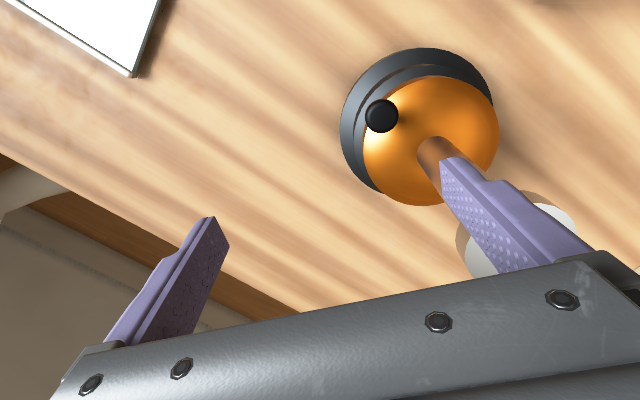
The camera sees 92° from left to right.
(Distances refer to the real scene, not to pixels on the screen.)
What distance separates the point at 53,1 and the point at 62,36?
0.029 meters

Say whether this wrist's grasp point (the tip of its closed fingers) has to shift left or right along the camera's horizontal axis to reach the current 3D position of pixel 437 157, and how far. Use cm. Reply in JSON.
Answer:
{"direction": "right", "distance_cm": 7.5}

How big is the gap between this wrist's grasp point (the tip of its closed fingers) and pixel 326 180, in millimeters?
206

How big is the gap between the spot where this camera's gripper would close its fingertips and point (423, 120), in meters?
0.134

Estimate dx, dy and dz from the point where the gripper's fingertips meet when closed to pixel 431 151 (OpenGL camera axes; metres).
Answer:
(0.076, 0.037, -0.067)

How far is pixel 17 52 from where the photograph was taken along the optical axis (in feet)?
1.031

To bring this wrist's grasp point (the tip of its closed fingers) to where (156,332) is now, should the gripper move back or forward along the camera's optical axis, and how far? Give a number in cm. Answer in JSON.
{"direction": "back", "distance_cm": 5.4}

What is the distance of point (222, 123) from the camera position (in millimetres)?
335

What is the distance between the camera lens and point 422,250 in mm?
392

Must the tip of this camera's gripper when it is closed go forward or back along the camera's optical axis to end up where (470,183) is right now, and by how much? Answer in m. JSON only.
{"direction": "back", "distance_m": 0.036}

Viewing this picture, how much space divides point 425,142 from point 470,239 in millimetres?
126

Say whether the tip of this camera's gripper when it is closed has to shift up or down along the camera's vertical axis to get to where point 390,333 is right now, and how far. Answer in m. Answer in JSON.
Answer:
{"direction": "down", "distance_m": 0.021}

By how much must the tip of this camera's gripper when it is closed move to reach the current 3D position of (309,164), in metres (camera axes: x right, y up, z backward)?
(-0.015, 0.043, -0.197)

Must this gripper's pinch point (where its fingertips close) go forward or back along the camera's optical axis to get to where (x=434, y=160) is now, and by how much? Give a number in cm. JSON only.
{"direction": "forward", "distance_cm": 5.6}

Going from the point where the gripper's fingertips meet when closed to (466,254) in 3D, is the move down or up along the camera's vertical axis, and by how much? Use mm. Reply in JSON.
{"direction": "down", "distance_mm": 20}

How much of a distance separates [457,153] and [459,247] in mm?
85

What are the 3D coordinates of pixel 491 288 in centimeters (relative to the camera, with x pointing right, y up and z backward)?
(3.2, -1.7, -5.9)

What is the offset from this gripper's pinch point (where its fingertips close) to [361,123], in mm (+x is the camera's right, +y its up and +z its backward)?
(34, 72, -126)

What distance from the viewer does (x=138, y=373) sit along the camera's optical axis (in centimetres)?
6.4

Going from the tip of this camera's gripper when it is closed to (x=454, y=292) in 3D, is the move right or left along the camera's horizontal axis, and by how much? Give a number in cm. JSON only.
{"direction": "right", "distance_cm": 2.3}
